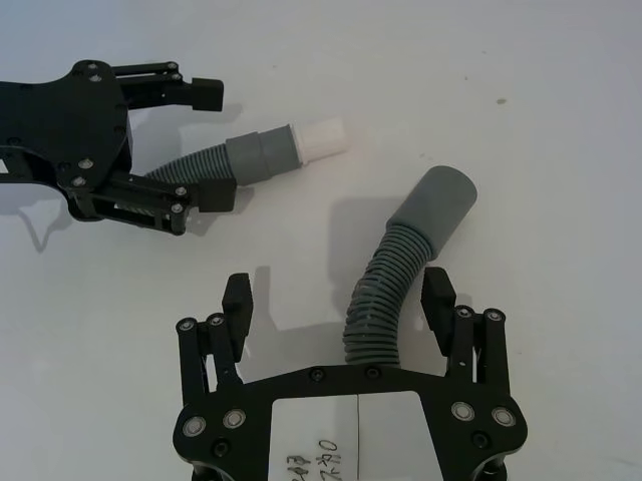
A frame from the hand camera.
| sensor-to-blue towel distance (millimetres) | No blue towel visible. |
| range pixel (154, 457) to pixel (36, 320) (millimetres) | 102 |
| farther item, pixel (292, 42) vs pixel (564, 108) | pixel (292, 42) |
